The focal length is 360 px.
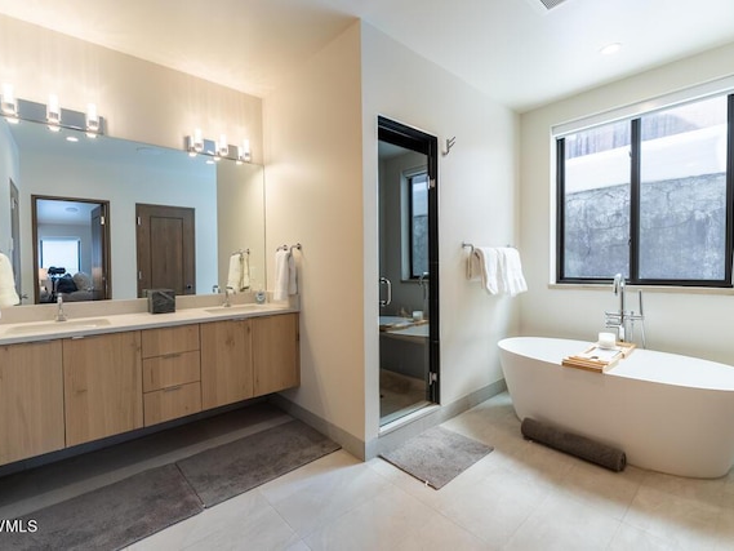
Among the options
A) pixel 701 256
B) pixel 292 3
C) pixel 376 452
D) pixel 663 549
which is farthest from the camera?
pixel 701 256

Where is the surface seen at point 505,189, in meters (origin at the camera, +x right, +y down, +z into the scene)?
(1.29, -0.81, 3.41)

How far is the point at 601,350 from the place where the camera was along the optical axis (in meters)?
2.72

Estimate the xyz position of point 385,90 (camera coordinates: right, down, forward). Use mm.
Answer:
(111, -1188, 2300)

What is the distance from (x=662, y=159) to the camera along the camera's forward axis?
116 inches

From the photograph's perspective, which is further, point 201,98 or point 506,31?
point 201,98

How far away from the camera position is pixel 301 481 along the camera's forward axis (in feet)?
6.65

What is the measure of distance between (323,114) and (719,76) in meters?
2.76

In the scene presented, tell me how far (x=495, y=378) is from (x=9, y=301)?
3610 mm

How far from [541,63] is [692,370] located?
239 cm

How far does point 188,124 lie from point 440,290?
7.58 feet

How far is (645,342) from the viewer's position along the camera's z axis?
296 centimetres

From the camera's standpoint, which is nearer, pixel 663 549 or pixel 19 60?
pixel 663 549

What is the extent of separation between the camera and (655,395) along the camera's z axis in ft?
6.88

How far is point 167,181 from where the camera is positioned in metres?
2.65

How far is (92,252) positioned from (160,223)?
0.48 m

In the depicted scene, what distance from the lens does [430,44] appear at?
2.40m

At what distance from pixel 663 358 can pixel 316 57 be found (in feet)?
10.7

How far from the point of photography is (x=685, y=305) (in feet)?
9.10

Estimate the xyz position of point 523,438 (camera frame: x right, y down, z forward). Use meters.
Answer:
(1.09, 1.15, 2.56)

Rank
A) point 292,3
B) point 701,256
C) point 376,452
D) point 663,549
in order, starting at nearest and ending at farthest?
point 663,549 → point 292,3 → point 376,452 → point 701,256

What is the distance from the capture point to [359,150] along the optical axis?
2.19 meters

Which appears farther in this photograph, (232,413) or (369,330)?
(232,413)
